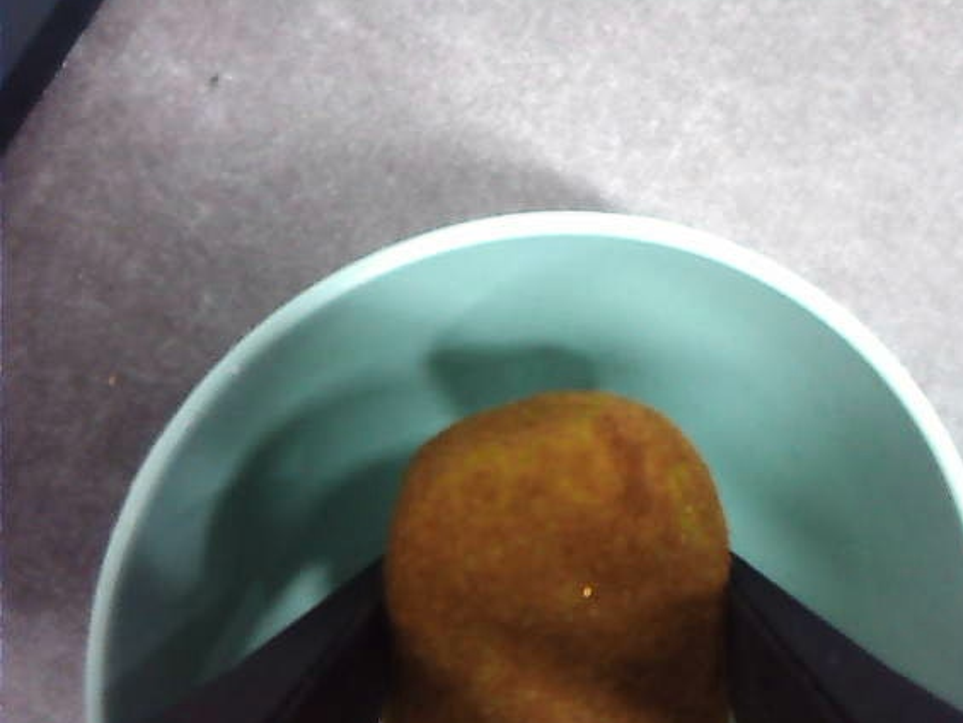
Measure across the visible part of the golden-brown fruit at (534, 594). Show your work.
Actual span ≈ 4.6 cm
Opposite edges: (387, 593), (723, 597)
Span in the image = sqrt((723 - 387)^2 + (597 - 593)^2) = 336 px
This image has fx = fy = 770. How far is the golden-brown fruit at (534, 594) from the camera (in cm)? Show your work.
Distance = focal length * actual span / span in the image = 770 * 4.6 / 336 = 10.5 cm
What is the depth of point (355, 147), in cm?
15.2
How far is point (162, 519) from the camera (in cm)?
9.9
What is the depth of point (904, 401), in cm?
10.9
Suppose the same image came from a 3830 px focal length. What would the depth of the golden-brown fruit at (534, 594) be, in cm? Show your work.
Distance = focal length * actual span / span in the image = 3830 * 4.6 / 336 = 52.4 cm
